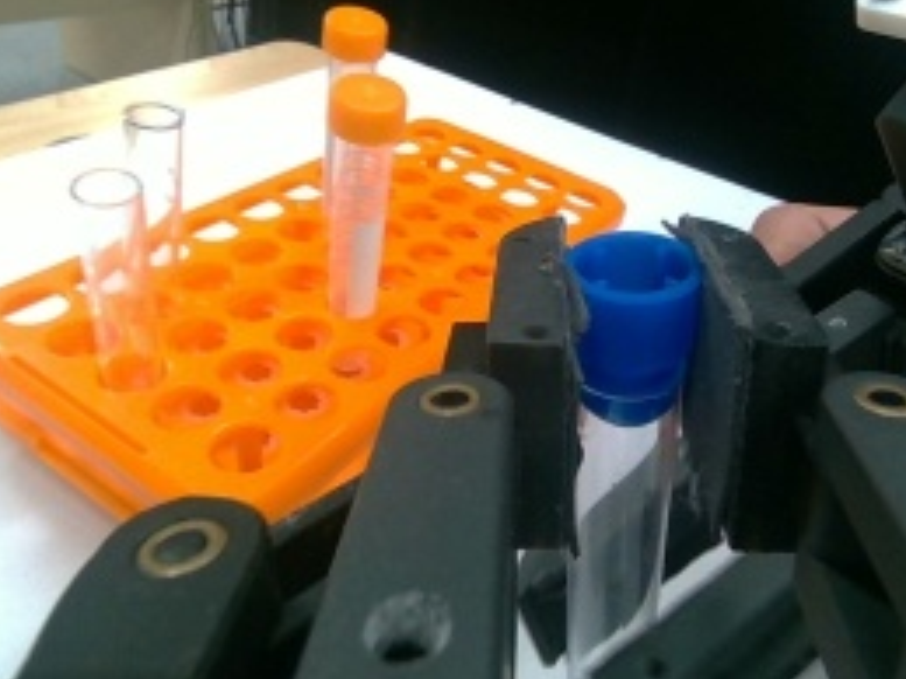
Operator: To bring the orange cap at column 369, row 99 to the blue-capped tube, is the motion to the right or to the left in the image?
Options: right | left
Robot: right
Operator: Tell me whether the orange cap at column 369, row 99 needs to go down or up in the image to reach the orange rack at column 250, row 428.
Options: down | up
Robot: down
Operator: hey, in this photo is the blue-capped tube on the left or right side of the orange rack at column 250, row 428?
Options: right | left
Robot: right
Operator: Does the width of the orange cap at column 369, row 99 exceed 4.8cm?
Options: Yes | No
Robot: No
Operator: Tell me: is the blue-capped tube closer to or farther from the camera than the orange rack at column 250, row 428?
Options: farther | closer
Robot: closer
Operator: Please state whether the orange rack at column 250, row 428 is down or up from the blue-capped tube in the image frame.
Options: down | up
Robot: down
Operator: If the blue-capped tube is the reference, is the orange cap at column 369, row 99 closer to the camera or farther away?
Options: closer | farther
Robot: farther
